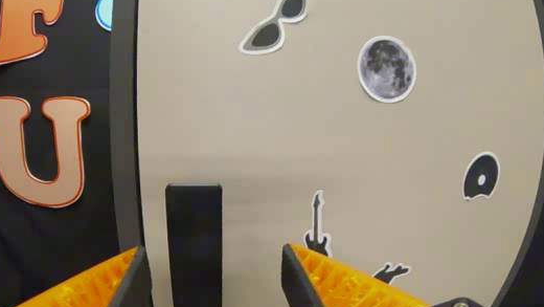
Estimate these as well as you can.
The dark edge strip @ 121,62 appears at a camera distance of 183 mm.
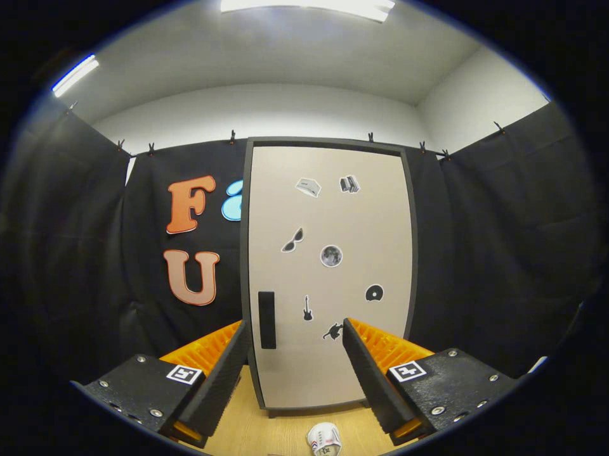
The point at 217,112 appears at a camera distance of 1421 mm.
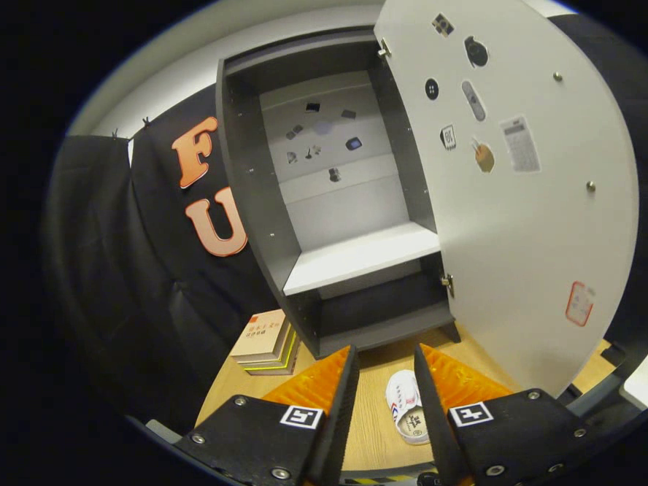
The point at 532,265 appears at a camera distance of 187 mm.
